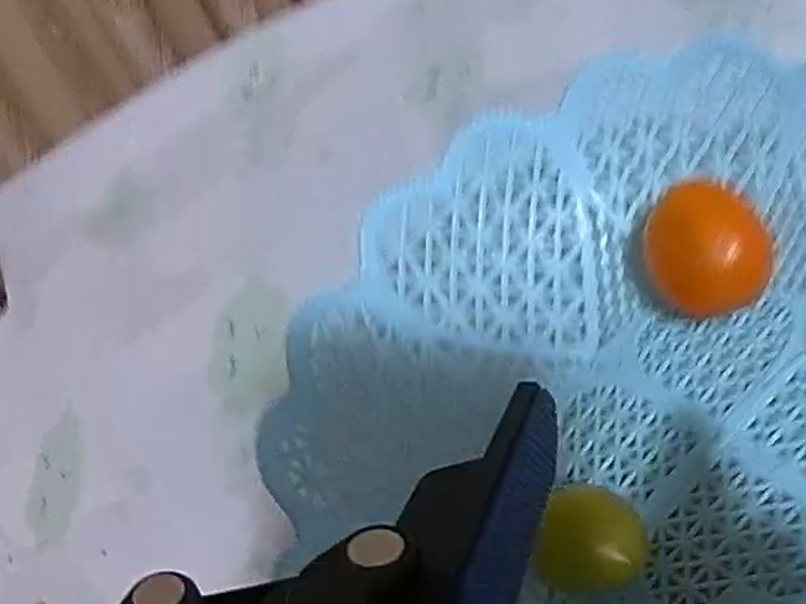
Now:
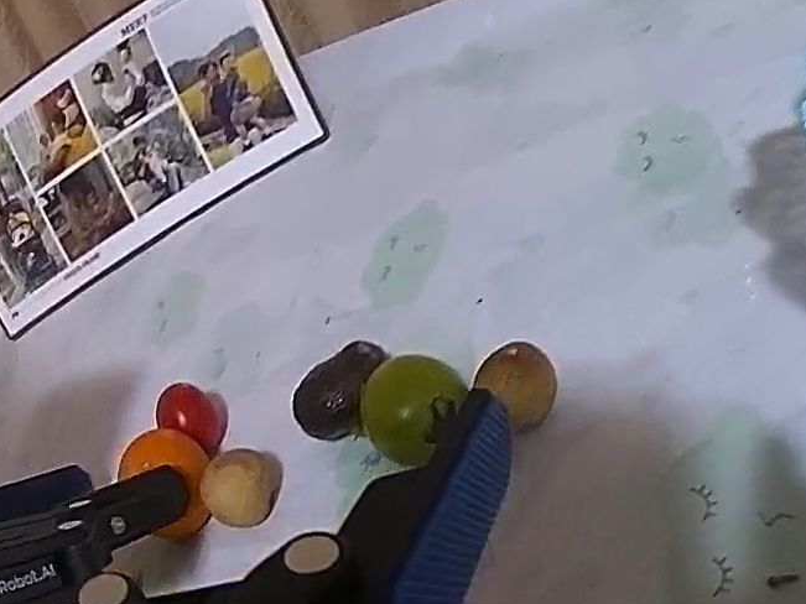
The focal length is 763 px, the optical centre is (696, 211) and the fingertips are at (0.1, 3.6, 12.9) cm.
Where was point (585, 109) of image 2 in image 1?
[191, 282]
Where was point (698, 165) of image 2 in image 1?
[272, 372]
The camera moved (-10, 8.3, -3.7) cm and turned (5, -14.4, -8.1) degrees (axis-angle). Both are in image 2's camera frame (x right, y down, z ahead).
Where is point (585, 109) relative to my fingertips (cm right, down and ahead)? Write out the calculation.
In image 1: (191, 282)
Lens distortion: noticeable, but triangulation still works here
Without the rotation = (191, 282) rotated by (-5, 14.4, 8.1) degrees = (420, 286)
Parallax in y = 286 − 109 = 177 px
Pixels from centre = 286 − 211 = 75 px
Depth = (focal length × move down − pixels from centre × move ahead) ÷ parallax = (763 × 8.3 − 75 × (-3.7)) ÷ 177 = (6332.9 − (-277.5)) ÷ 177 = 6610.4 ÷ 177 = 37.3 cm
Right of the camera = (x − centre x) × depth ÷ focal length = (585 − 696) × 37.3 ÷ 763 = -5.4 cm
Down from the camera = (y − centre y) × depth ÷ focal length = (109 − 211) × 37.3 ÷ 763 = -5.0 cm
Offset = (right, down, depth) − fingertips = (-5.4, -5.0, 37.3) − (0.1, 3.6, 12.9) = (-5.5, -8.6, 24.4) cm
Between the fingers? no
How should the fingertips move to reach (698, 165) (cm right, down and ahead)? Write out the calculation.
In image 1: (272, 372)
Lens distortion: too large to triangulate
Depth by eye ≈ 30.9 cm
Right of the camera = (x − centre x) × depth ÷ focal length = (698 − 696) × 30.9 ÷ 763 = 0.1 cm
Down from the camera = (y − centre y) × depth ÷ focal length = (165 − 211) × 30.9 ÷ 763 = -1.9 cm
Offset = (right, down, depth) − fingertips = (0.1, -1.9, 30.9) − (0.1, 3.6, 12.9) = (0.0, -5.5, 18.0) cm
Between the fingers? no
